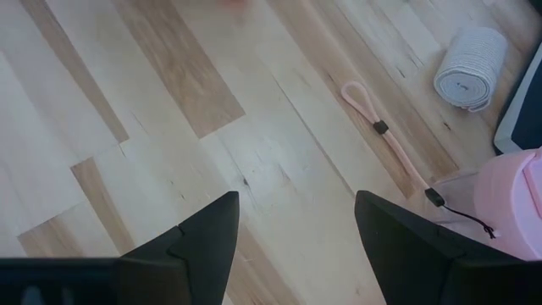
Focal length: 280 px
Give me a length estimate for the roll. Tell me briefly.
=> Looks like 3.5 inches.
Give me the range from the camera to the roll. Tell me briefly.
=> That's 10.9 inches.
